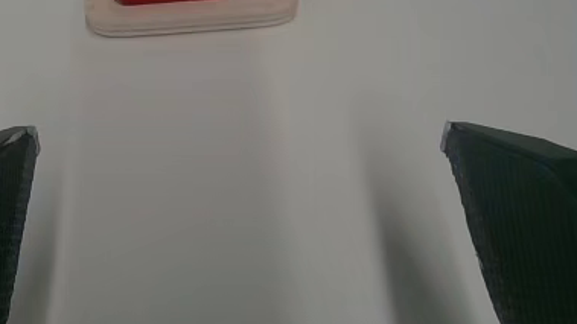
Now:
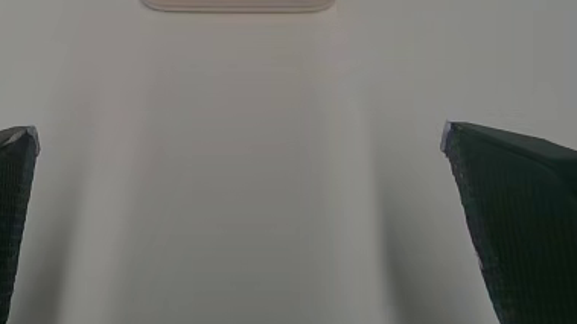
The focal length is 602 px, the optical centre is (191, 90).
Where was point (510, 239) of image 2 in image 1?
on the gripper
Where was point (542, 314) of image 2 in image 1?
on the gripper
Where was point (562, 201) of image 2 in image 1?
on the gripper
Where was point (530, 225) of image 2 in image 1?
on the gripper
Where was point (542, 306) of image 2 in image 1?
on the gripper
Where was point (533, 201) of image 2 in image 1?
on the gripper
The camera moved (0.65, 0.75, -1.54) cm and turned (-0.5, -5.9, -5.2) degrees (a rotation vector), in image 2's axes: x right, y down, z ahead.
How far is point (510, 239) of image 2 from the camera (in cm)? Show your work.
Same point in image 1: it moves with the camera, so can't triangulate
Estimated depth: about 8.4 cm
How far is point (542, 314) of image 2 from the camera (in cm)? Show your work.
Same point in image 1: it moves with the camera, so can't triangulate
Estimated depth: about 7.6 cm
